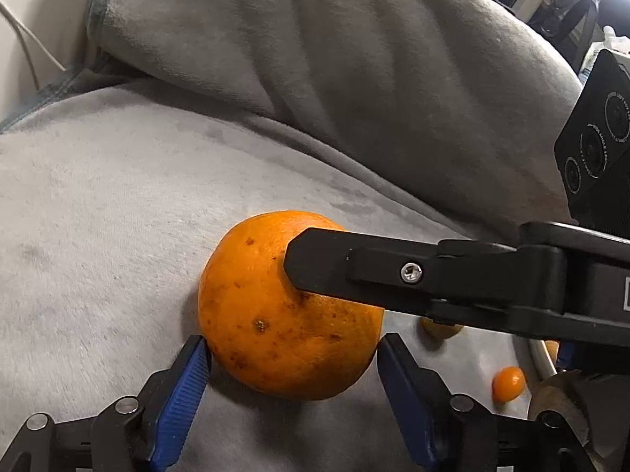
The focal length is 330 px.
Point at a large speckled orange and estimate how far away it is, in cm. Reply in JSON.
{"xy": [279, 316], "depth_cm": 9.8}
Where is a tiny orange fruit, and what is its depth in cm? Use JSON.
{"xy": [508, 382], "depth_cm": 18.1}
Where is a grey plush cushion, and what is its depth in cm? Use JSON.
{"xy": [61, 230], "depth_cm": 13.1}
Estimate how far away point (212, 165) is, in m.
0.202
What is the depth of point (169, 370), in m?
0.090
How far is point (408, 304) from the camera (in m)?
0.074
